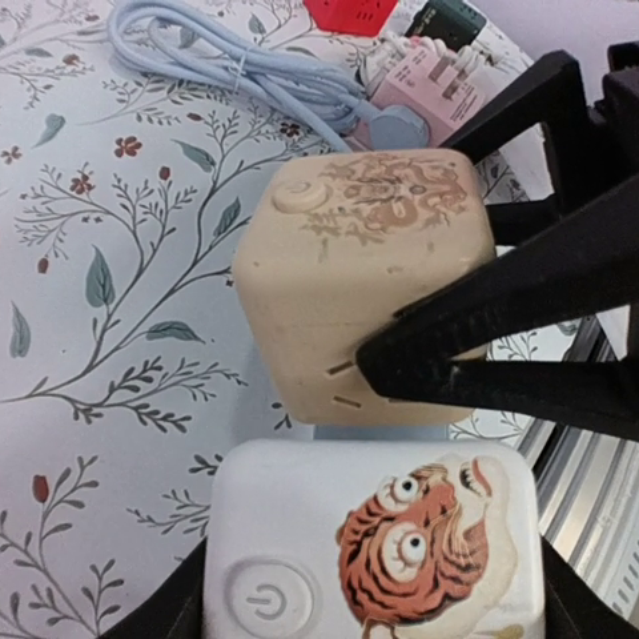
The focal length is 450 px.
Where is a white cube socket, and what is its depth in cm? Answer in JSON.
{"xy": [342, 539], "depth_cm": 6.4}
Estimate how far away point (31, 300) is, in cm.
16.6
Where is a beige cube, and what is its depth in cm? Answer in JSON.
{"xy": [354, 236], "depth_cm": 9.1}
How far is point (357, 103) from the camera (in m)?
0.27
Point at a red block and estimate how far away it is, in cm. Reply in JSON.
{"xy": [340, 16], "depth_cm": 33.0}
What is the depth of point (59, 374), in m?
0.16
